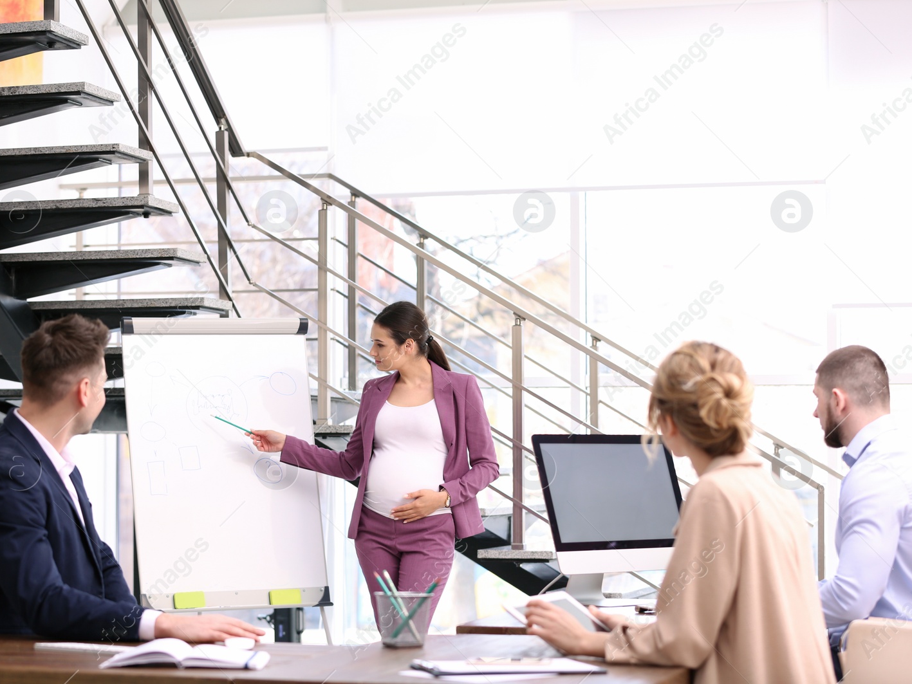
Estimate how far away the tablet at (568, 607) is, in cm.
673.2
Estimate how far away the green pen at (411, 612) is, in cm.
650.3
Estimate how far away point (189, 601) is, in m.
7.73
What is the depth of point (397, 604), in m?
6.50
